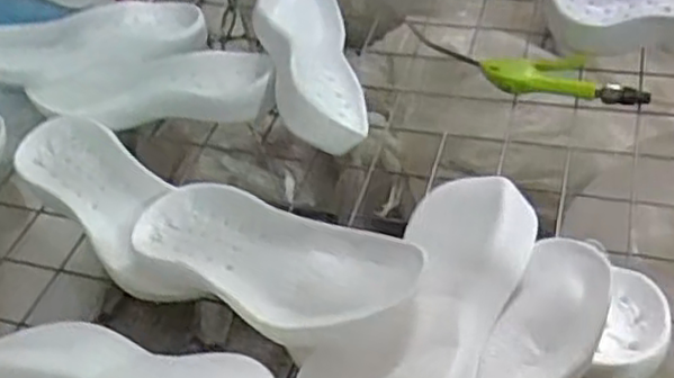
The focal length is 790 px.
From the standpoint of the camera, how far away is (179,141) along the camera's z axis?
154.0 cm

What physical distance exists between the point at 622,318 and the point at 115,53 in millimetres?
635

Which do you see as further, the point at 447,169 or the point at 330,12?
the point at 447,169

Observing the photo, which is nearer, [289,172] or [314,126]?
[314,126]

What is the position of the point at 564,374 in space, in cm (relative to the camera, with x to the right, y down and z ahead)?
(15.6, 12.7, 54.8)

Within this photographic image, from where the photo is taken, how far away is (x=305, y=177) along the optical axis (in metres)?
1.557

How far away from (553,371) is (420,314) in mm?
99

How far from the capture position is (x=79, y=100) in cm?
90.7

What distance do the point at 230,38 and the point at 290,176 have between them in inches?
12.27

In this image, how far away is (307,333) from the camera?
0.571 m

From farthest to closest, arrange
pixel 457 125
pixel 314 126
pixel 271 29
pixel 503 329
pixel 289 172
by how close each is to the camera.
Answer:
pixel 289 172 > pixel 457 125 > pixel 271 29 > pixel 314 126 > pixel 503 329

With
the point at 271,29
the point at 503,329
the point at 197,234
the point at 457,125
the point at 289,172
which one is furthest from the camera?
the point at 289,172

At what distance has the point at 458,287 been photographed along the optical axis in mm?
578

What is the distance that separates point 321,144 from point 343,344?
30.2 centimetres

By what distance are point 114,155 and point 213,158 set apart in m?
0.743

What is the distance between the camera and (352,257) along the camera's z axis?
639 millimetres

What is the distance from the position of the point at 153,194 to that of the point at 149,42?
24.7cm

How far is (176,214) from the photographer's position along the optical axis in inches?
29.21

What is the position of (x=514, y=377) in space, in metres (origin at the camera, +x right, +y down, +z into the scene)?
(0.123, 0.131, 0.553)

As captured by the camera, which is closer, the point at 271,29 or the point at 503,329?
the point at 503,329

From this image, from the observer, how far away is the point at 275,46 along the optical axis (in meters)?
0.901

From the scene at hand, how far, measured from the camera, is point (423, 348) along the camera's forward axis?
21.58 inches

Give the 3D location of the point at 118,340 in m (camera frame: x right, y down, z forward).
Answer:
(-0.178, 0.124, 0.647)
